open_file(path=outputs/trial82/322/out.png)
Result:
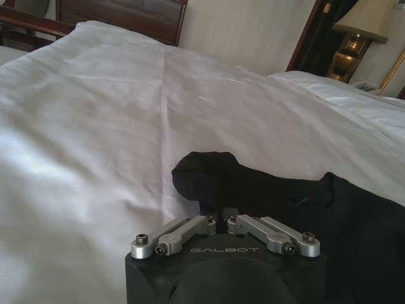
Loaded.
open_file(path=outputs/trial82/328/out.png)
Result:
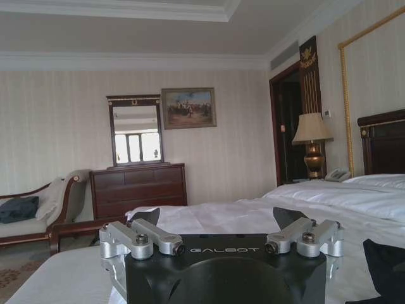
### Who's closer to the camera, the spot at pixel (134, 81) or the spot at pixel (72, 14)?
That would be the spot at pixel (72, 14).

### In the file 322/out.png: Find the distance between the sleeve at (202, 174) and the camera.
About 0.238 meters.

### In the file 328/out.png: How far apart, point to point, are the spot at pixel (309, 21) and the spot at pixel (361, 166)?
1.837 meters or so.

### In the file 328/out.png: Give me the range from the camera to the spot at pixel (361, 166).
Estimated at 2.436 meters.

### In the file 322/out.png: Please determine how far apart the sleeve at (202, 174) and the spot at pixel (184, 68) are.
My estimate is 0.604 meters.

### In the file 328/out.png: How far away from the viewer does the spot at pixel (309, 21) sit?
It's roughly 2.995 meters from the lens.

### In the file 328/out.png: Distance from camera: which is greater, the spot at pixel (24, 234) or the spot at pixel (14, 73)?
The spot at pixel (14, 73), it's more distant.

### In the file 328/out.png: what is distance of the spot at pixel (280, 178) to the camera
It's about 3.956 meters away.

